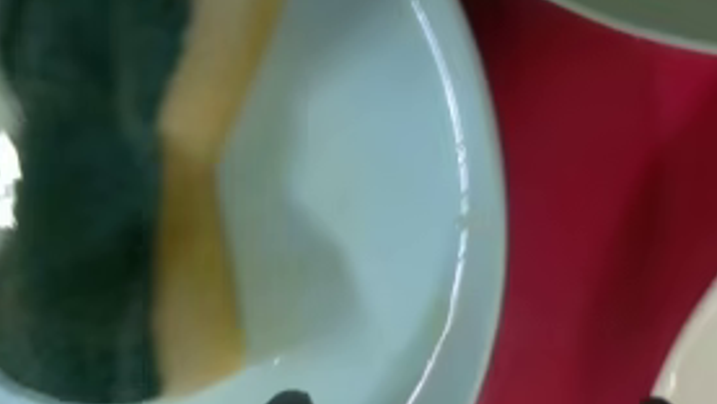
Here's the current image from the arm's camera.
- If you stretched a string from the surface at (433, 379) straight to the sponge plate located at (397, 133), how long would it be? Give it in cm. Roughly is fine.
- around 5cm
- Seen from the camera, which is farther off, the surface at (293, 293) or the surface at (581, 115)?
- the surface at (293, 293)
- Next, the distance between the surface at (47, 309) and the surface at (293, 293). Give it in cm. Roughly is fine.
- around 5cm
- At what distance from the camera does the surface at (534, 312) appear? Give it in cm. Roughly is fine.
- around 17cm
